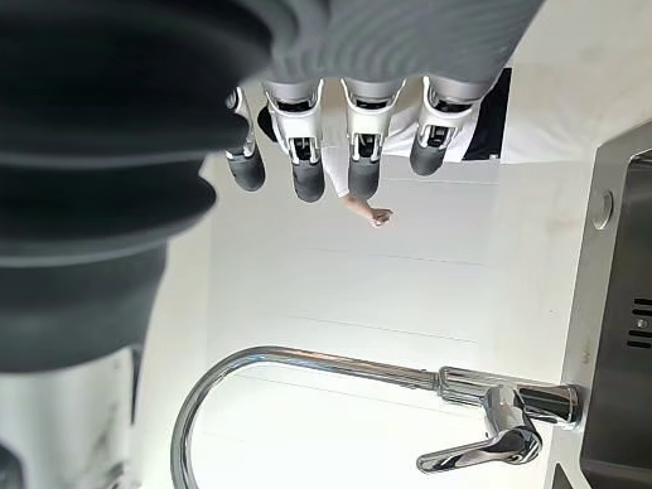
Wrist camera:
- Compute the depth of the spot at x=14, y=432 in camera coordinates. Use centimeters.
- around 6.1 cm
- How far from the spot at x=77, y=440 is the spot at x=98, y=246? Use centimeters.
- around 3.5 cm
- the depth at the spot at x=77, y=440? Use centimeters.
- around 6.5 cm
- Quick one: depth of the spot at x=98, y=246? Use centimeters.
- around 5.5 cm
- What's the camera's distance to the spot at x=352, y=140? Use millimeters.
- around 169 mm
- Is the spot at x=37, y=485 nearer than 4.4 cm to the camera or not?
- no
